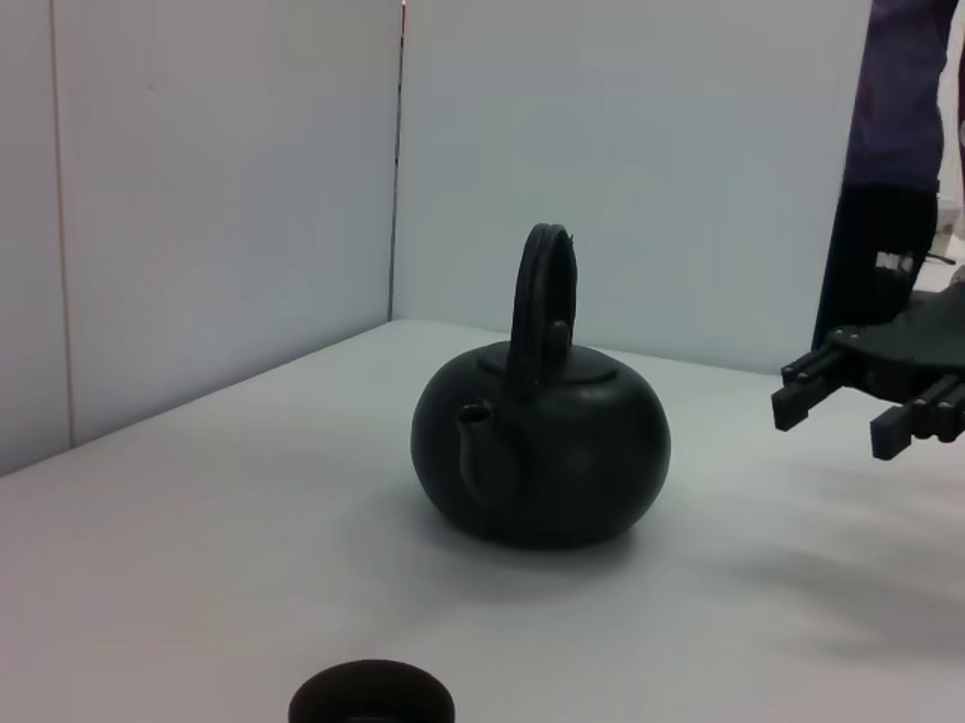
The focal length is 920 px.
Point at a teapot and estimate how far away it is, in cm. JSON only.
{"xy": [543, 443], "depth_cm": 42.2}
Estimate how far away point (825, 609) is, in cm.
42.4
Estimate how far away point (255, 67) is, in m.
0.668
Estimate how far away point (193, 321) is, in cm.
65.9
